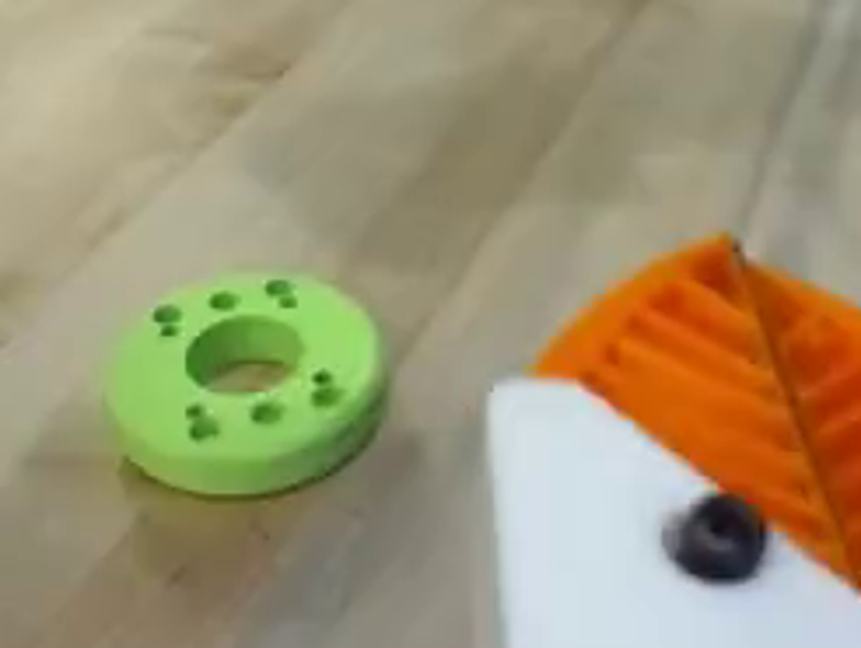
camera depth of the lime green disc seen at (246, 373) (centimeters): 42
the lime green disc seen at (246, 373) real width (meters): 0.09
